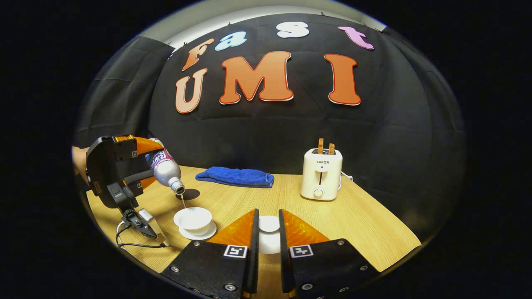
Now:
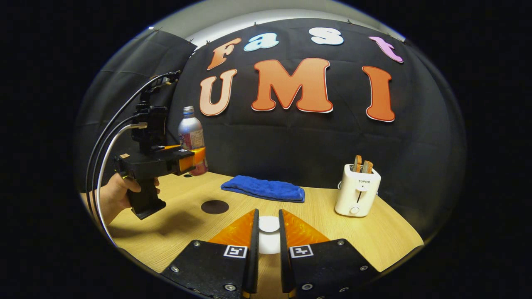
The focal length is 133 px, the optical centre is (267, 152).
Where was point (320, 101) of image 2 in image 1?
[281, 90]
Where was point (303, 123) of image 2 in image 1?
[268, 113]
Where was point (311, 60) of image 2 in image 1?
[274, 54]
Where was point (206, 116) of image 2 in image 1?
[181, 114]
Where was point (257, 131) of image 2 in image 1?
[226, 124]
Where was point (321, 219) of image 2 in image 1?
[287, 204]
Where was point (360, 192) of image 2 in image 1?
[321, 173]
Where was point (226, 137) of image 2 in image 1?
[199, 132]
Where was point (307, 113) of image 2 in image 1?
[270, 102]
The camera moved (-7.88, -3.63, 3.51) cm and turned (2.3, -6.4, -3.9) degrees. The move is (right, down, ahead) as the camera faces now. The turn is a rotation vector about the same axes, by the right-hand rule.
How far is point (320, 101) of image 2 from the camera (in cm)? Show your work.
Same point in image 1: (281, 90)
Lens distortion: too large to triangulate
Estimated depth ≈ 48.0 cm
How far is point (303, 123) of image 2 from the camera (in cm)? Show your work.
Same point in image 1: (268, 113)
Lens distortion: too large to triangulate
Estimated depth ≈ 53.7 cm
